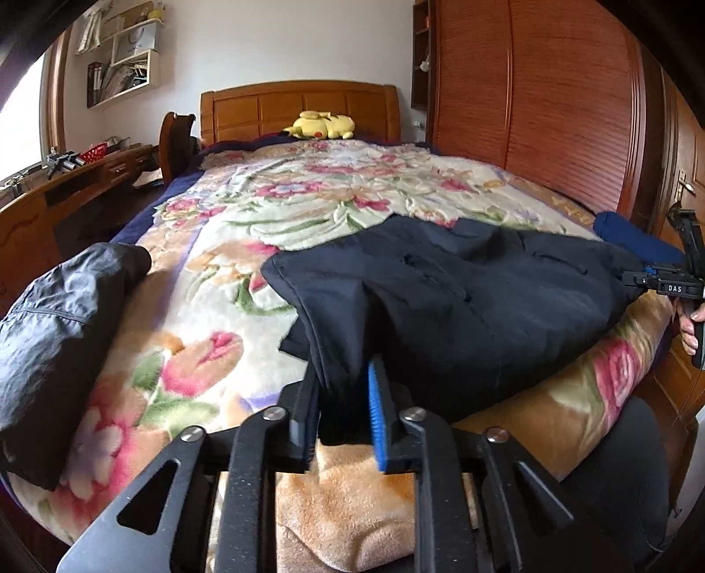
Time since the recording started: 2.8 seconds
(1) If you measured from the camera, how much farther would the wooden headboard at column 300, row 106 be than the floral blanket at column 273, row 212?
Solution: 96.6 centimeters.
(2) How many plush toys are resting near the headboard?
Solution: One
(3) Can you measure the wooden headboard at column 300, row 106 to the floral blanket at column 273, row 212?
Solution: 148.0 centimeters.
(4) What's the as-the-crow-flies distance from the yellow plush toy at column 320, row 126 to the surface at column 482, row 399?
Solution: 170.7 centimeters.
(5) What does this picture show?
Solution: A bedroom with dark garments lying on a flower-patterned bed, a yellow plush toy by the wooden headboard, and black gripper jaws in the foreground.
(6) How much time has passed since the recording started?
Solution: 2.8 seconds
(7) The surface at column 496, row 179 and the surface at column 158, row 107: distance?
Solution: 211.5 centimeters.
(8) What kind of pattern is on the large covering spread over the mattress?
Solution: It has a floral pattern with pink flowers and green leaves on a pale background.
